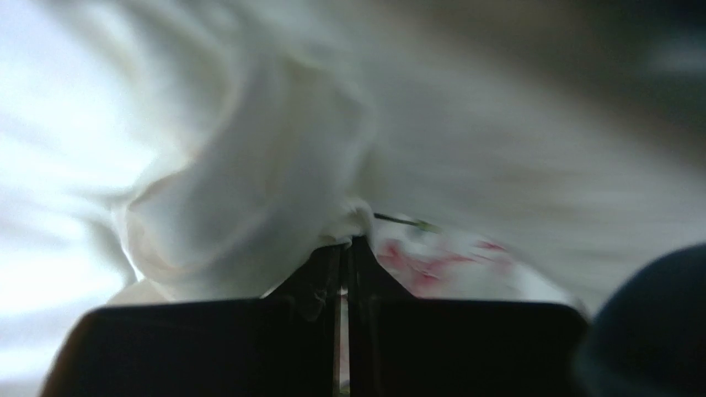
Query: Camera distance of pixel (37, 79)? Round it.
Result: 0.14 m
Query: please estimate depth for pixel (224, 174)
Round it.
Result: 0.15 m
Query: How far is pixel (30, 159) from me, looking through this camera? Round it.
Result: 0.15 m
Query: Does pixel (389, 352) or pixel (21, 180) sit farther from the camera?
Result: pixel (21, 180)
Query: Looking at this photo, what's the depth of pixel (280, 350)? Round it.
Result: 0.03 m
